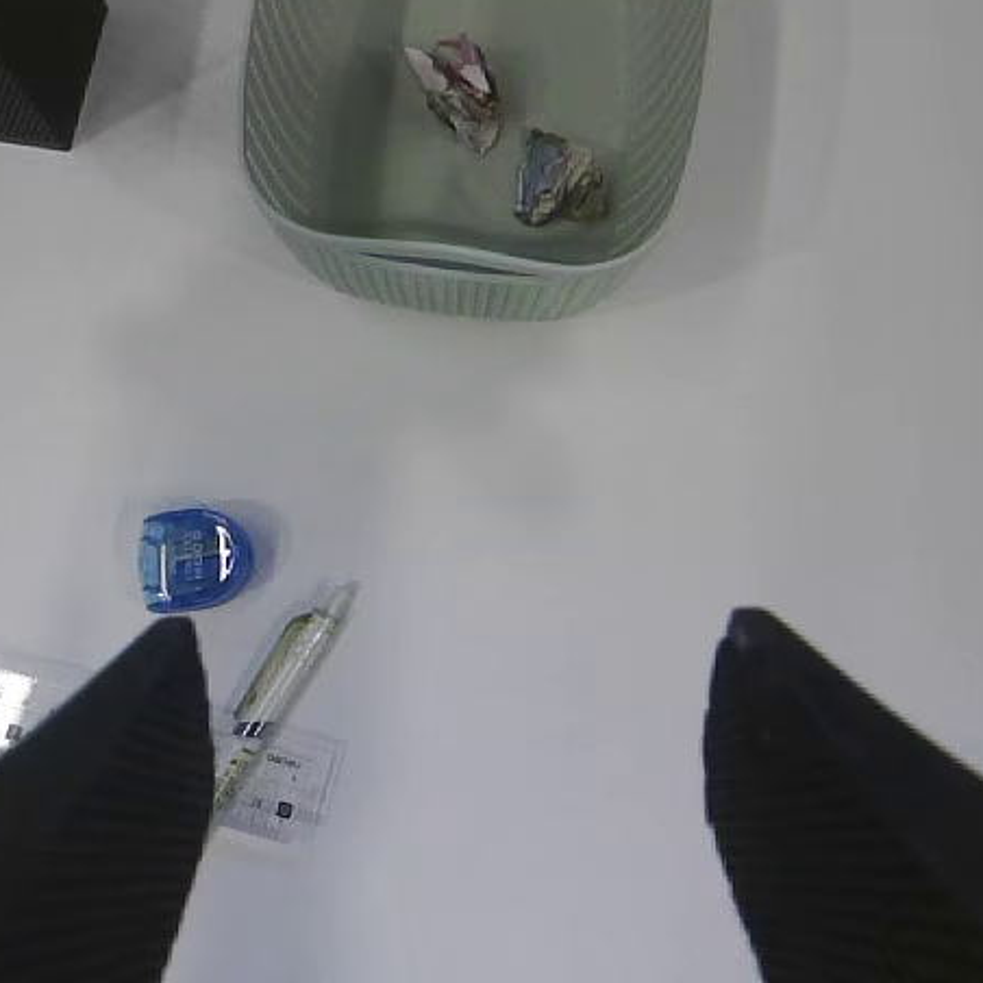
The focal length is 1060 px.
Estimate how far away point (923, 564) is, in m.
0.41
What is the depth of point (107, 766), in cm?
8.9
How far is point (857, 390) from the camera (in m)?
0.43
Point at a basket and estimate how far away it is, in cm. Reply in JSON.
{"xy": [590, 27], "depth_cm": 46.6}
